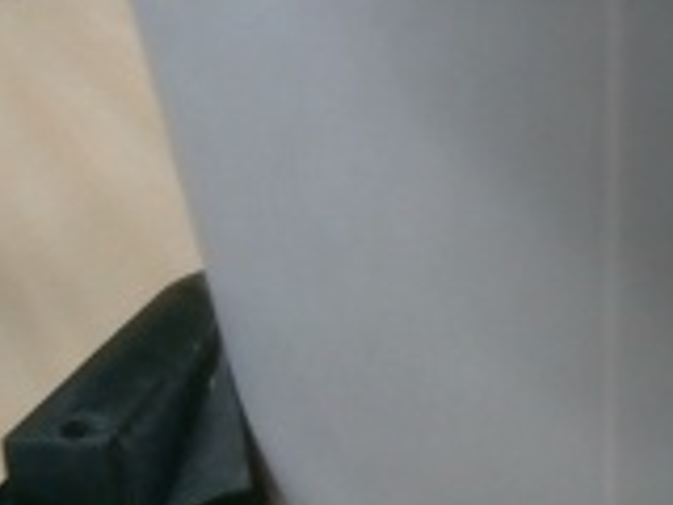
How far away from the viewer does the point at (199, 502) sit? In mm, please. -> 70 mm
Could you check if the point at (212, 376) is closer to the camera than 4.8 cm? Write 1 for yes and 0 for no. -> 0
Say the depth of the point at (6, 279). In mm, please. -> 309 mm
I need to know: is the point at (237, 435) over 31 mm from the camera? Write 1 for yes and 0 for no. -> 1
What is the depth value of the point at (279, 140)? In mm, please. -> 48 mm
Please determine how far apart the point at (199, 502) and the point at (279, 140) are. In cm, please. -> 3.3 cm
